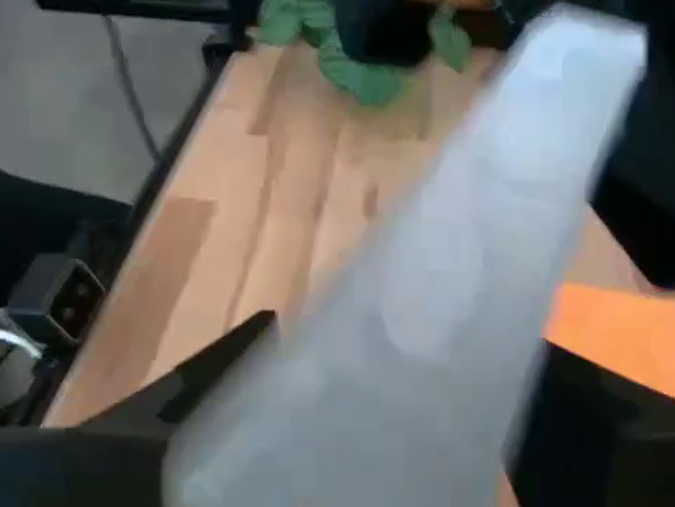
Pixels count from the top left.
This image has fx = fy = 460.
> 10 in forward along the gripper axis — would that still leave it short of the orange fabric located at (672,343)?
nope
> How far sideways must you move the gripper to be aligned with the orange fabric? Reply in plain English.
9.0 in right to line up with the orange fabric.
